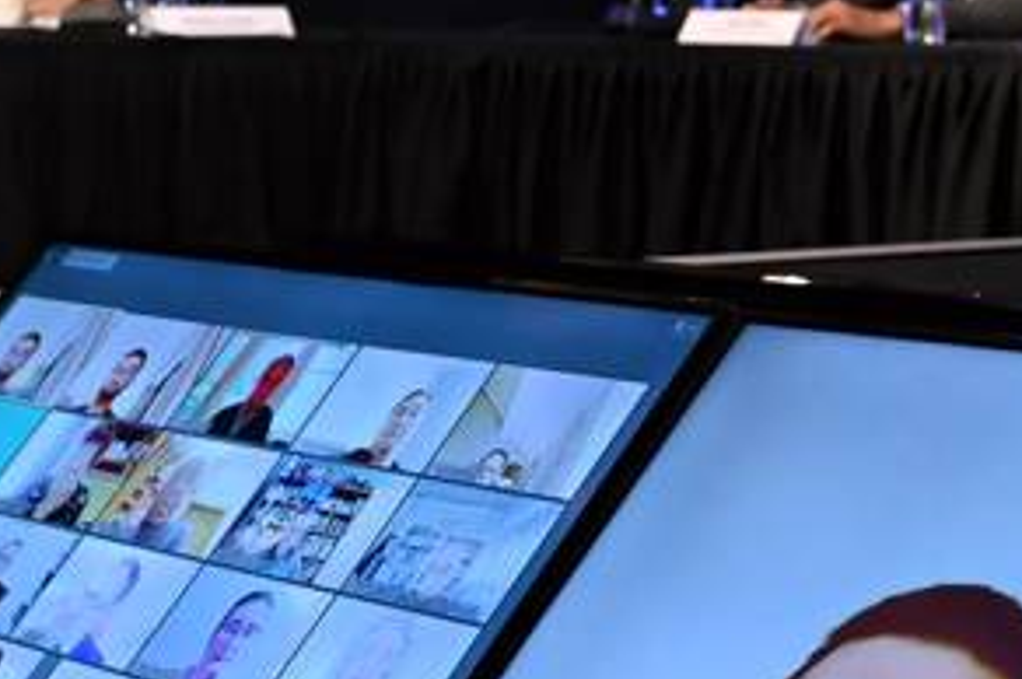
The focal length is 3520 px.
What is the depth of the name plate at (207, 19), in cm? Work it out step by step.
Edge pixels: (136, 19), (296, 23)
Physical size ≈ 27.8 cm
Apparent size = sqrt((296 - 136)^2 + (23 - 19)^2) = 160 px
Depth = focal length * physical size / apparent size = 3520 * 27.8 / 160 = 611.6 cm
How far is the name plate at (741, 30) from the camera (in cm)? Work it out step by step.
Edge pixels: (679, 26), (805, 29)
Physical size ≈ 19.7 cm
Apparent size = sqrt((805 - 679)^2 + (29 - 26)^2) = 126 px
Depth = focal length * physical size / apparent size = 3520 * 19.7 / 126 = 550.3 cm
